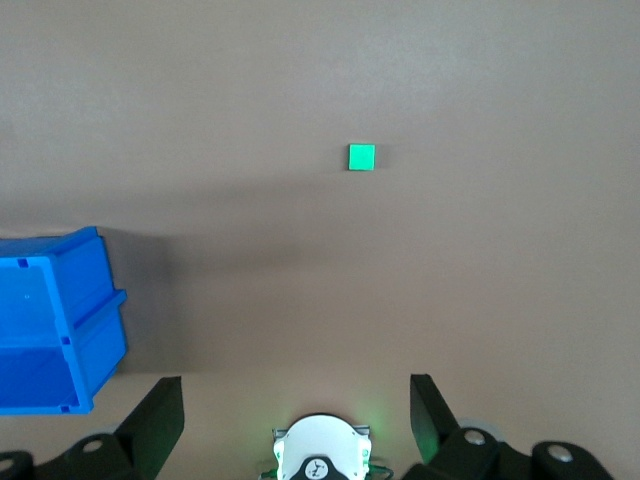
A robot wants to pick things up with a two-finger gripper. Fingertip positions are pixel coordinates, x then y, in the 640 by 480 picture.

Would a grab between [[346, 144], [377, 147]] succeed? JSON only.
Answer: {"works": true}

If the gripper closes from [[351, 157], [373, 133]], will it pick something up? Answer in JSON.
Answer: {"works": false, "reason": "finger_hits_object"}

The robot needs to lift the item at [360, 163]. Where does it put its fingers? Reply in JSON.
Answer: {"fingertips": [[343, 156], [380, 155]]}

